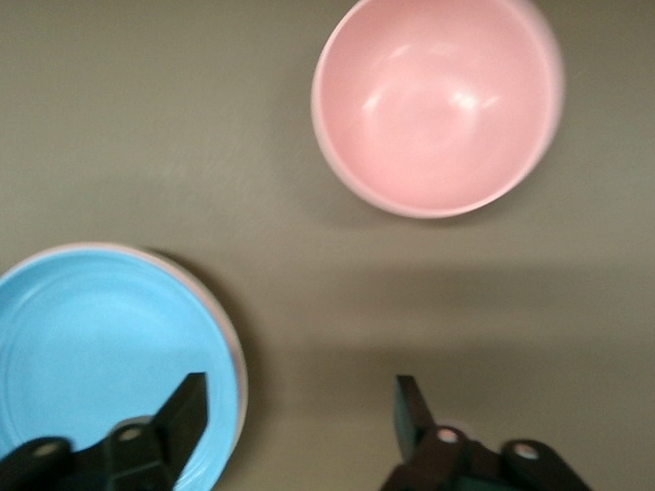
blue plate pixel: column 103, row 349
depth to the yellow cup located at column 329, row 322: No yellow cup in this image.
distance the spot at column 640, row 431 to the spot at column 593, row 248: 13 centimetres.
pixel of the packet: Not in frame.
